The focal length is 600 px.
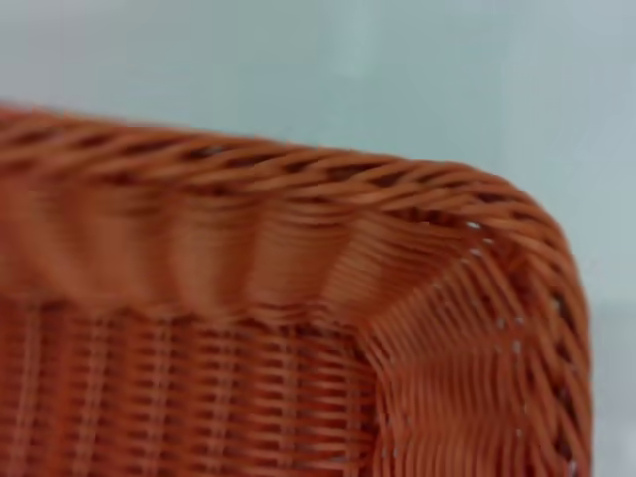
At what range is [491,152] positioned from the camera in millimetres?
257

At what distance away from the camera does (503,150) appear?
25.9 cm

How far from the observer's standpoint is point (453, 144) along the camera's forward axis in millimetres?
254
